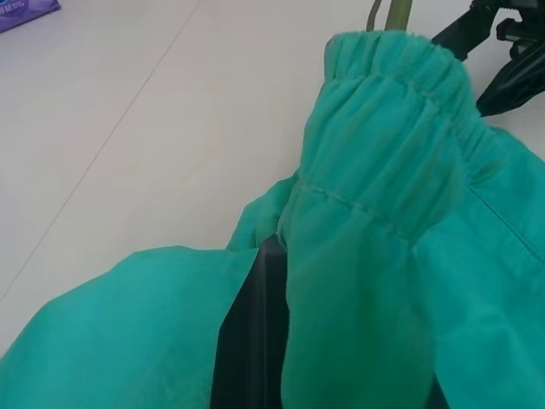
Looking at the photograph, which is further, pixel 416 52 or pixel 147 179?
pixel 147 179

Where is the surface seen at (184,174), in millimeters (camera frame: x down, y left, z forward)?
(-23, 67, 300)

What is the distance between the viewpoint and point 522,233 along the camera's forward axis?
8.18 inches

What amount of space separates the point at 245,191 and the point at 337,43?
7.98 inches

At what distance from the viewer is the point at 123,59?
426mm

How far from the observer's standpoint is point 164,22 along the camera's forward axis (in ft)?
1.571

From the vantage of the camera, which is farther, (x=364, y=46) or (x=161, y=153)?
(x=161, y=153)

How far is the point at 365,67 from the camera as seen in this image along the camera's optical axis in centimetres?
7.5

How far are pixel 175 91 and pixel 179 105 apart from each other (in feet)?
0.079

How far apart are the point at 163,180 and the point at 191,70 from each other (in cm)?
15.5

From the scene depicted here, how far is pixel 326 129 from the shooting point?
0.074 metres

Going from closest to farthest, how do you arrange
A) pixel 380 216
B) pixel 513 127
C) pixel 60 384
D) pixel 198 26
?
pixel 380 216 < pixel 60 384 < pixel 513 127 < pixel 198 26

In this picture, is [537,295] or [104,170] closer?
[537,295]

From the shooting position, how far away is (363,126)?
7.0cm

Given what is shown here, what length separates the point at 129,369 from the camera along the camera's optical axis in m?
0.174

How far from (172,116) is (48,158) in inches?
4.24

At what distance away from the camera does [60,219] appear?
0.278 meters

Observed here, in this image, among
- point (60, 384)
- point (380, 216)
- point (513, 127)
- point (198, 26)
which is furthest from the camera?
point (198, 26)

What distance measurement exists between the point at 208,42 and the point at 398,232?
427 millimetres

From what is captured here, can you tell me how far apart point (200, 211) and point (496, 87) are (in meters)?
0.204

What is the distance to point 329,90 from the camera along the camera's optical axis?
3.13 inches

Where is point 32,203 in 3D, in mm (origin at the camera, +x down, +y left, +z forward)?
(-1, 179, 291)

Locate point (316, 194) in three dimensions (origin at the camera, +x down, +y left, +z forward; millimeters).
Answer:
(-2, -7, 66)
